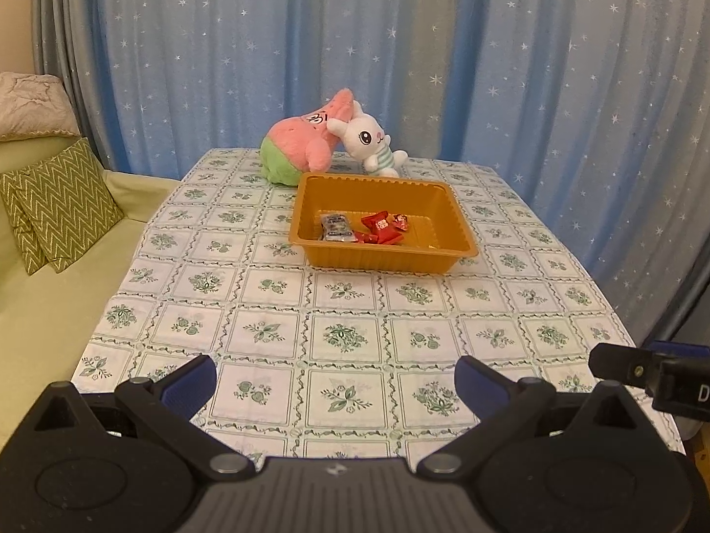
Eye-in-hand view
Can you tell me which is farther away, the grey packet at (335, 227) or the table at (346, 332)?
grey packet
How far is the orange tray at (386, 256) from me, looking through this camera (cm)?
51.4
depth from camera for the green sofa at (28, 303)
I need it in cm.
82.2
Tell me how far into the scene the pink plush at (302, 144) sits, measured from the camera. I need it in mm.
677
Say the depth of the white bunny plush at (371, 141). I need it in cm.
71.5
